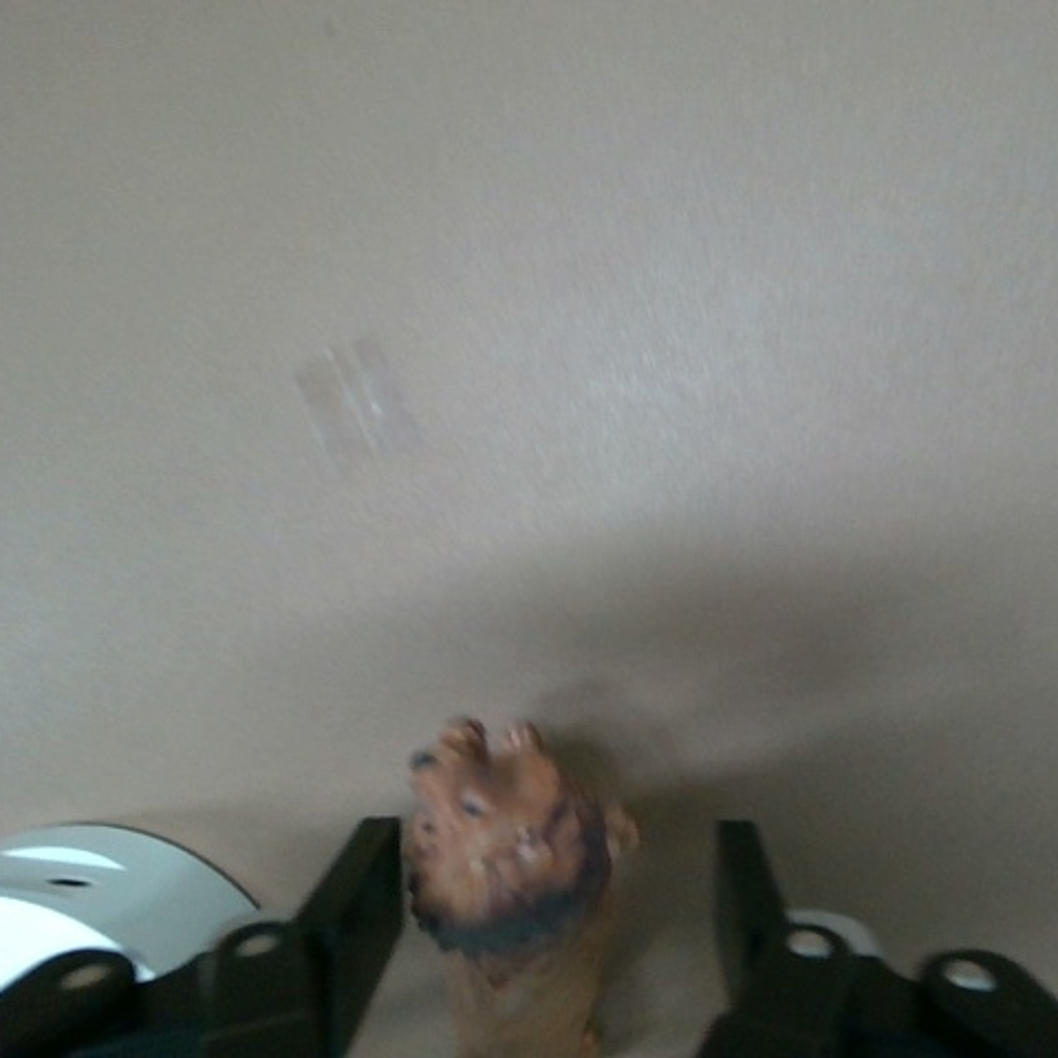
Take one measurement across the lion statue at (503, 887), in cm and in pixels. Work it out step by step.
True span ≈ 3.5 cm
Edges: (408, 887), (616, 887)
Span in pixels = 616 - 408 = 208 px
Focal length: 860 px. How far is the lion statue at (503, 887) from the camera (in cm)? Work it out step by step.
Depth = focal length * true span / span in pixels = 860 * 3.5 / 208 = 14.5 cm
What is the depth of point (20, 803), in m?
0.21
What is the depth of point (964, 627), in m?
0.19
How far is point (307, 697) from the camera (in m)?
0.21
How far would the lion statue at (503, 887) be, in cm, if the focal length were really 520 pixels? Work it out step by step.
Depth = focal length * true span / span in pixels = 520 * 3.5 / 208 = 8.8 cm
